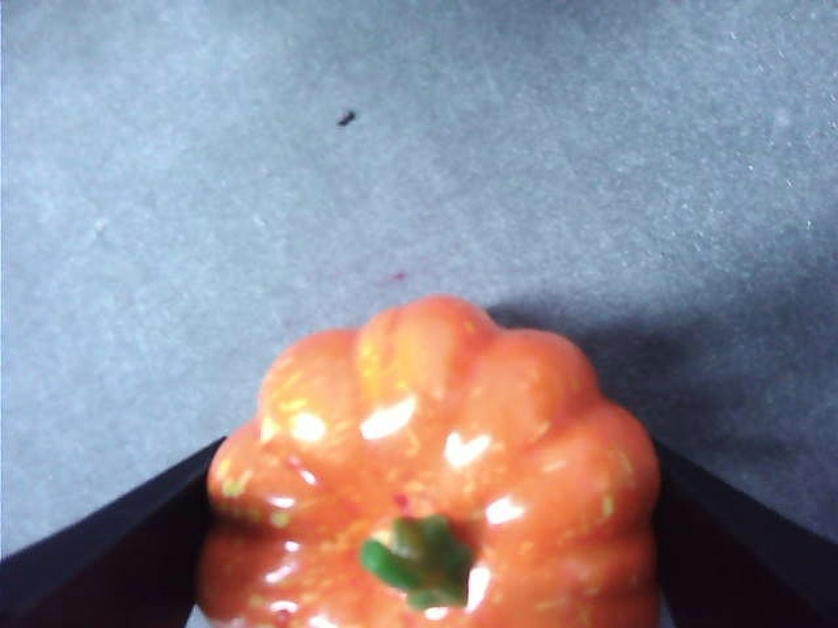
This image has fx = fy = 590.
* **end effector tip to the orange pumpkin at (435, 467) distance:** 4 centimeters.
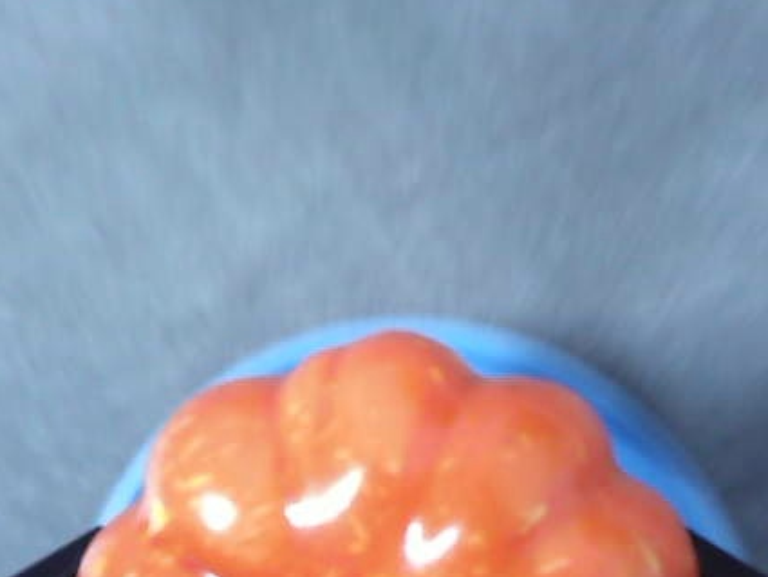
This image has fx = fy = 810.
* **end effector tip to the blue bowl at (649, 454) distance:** 10 centimeters.
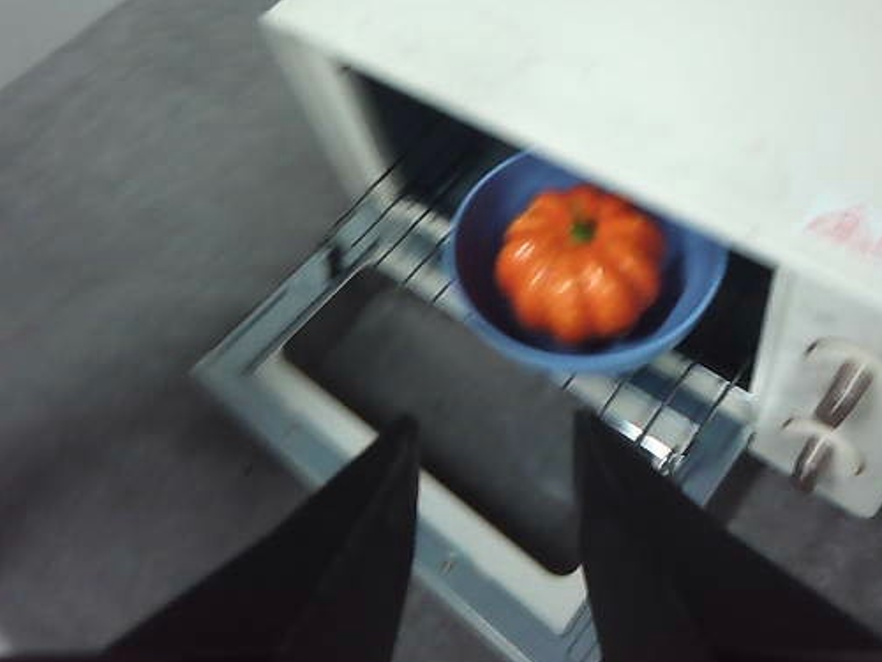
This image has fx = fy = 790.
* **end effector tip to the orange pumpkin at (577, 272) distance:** 25 centimeters.
